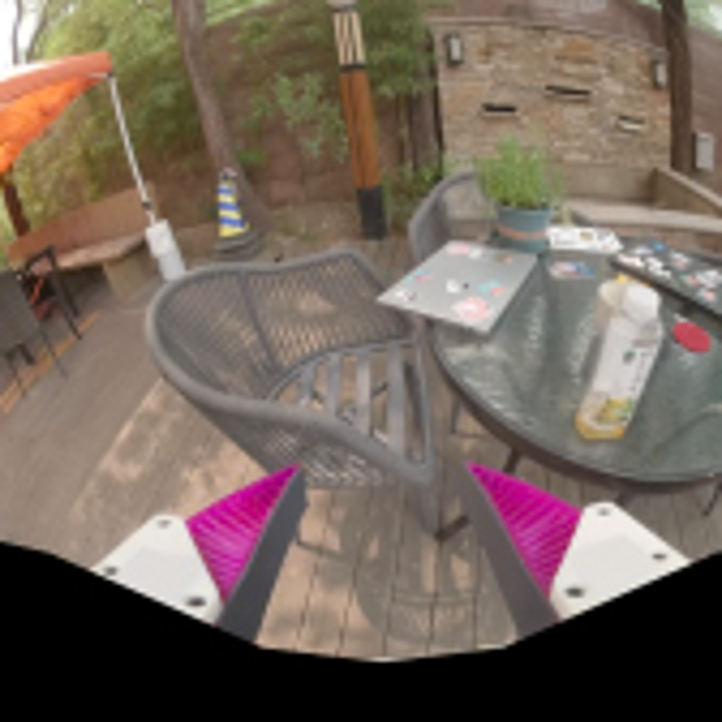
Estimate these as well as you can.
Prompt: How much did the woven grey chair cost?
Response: The photo can't tell me what the chair cost.

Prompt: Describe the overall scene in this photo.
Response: This is an outdoor patio with a wooden deck, woven chairs and a round glass-topped table holding a bottle, a potted plant and a sticker-covered laptop. Trees, a stone wall and an orange canopy are in the background, and two pink and grey gripper fingers reach in from the bottom.

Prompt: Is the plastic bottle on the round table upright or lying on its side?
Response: Upright

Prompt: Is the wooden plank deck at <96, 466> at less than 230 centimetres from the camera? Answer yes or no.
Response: yes

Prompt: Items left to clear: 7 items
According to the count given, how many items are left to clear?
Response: There are 7 items left to clear.

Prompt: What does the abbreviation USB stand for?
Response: Universal Serial Bus

